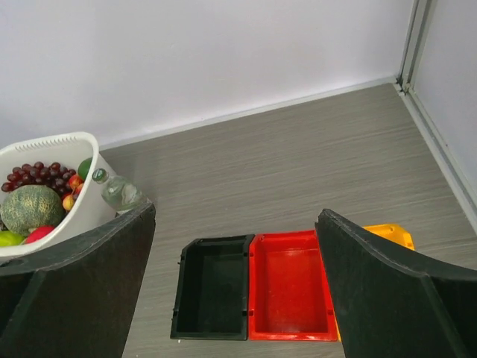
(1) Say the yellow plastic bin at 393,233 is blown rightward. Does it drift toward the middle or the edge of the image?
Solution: the edge
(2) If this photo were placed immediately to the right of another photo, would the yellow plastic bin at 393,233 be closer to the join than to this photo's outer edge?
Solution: no
